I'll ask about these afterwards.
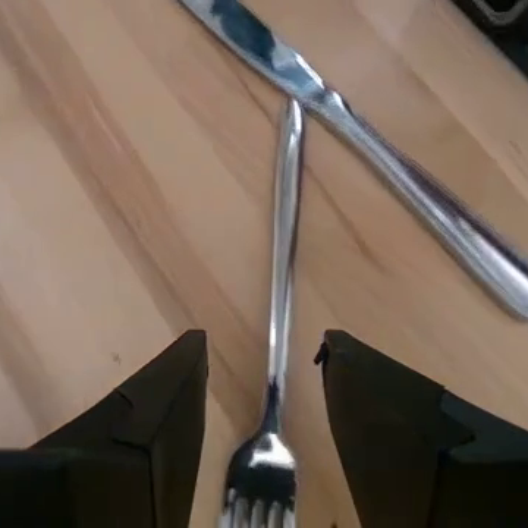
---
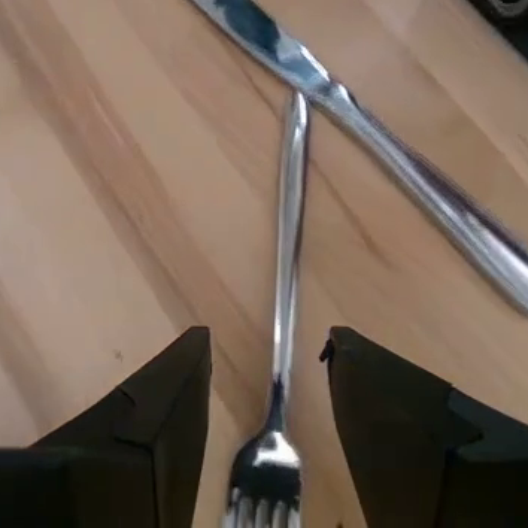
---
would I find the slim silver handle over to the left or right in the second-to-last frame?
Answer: right
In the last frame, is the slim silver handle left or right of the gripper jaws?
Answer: right
